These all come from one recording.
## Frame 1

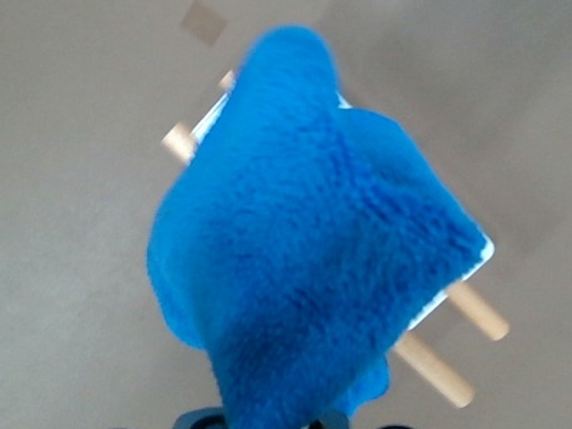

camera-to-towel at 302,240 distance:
5 inches.
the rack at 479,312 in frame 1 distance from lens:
14 inches.
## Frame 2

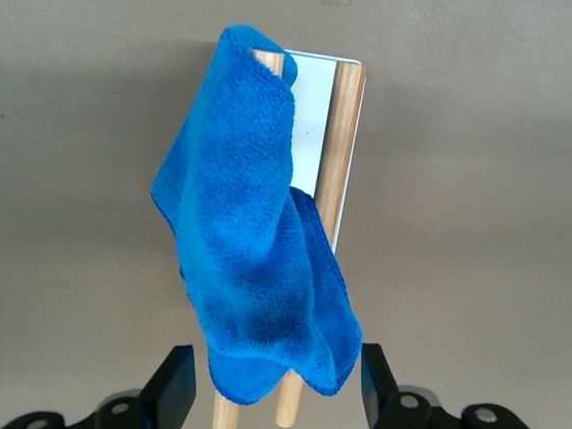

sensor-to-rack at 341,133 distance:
8 inches.
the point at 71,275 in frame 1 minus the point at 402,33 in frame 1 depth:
3 inches.
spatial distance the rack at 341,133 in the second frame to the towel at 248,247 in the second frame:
3 inches.
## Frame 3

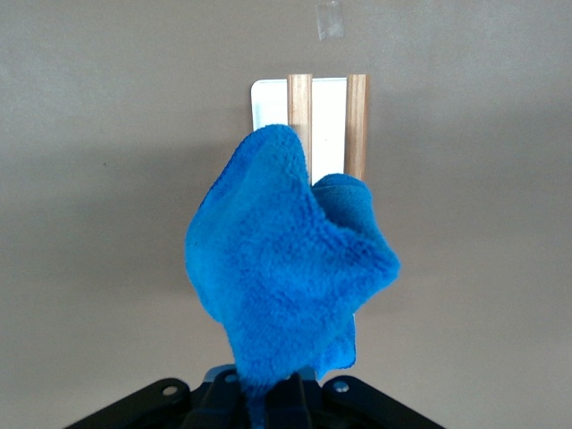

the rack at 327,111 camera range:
13 inches.
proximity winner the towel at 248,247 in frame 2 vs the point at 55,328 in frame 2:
The towel at 248,247 in frame 2.
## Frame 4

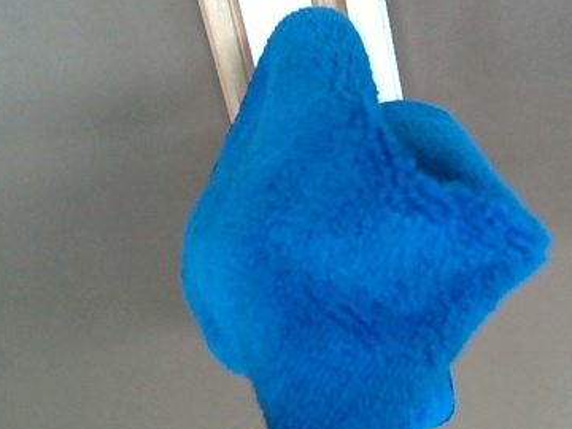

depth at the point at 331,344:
5 inches.
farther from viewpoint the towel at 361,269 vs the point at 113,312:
The point at 113,312.
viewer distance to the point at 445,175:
5 inches.
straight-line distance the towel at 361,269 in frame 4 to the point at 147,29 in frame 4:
11 inches.
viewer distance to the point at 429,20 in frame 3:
12 inches.
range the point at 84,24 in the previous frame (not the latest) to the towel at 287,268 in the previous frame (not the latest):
12 inches.
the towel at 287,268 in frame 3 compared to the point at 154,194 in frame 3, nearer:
The towel at 287,268 in frame 3.
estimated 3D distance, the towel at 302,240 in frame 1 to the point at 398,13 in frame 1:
13 inches.
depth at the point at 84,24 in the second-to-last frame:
12 inches.
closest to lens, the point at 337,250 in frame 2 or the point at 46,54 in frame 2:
The point at 46,54 in frame 2.
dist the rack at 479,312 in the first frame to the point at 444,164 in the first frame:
5 inches.
